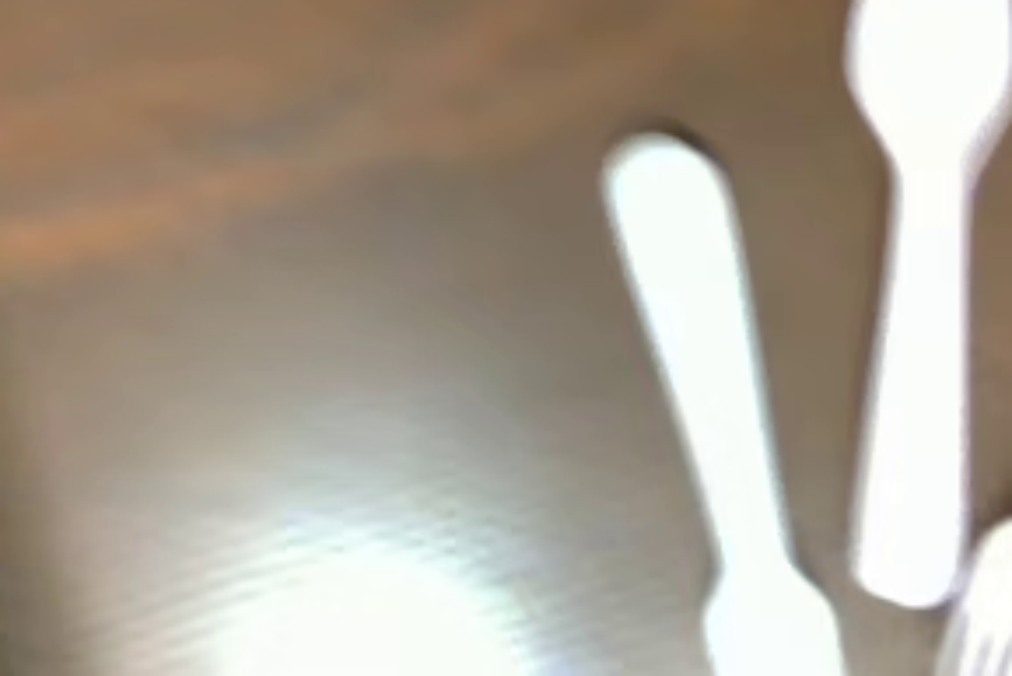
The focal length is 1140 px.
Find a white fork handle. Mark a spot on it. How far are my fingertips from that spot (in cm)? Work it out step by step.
Where the fingertips would meet: pixel (498, 654), depth: about 9.5 cm
White fork handle: pixel (670, 208), depth: about 26.9 cm
Forward = object depth - fingertip depth = 26.9 - 9.5 = 17.4 cm
Right of the fingertips: about 4.0 cm
Down from the fingertips: about -4.2 cm
Distance = sqrt(forward^2 + right^2 + down^2) = sqrt(17.4^2 + 4.0^2 + (-4.2)^2) = 18.3 cm
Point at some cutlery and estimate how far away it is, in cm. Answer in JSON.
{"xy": [936, 8], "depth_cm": 25.7}
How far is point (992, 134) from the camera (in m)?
0.264
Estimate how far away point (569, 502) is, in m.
0.280
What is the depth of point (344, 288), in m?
0.274
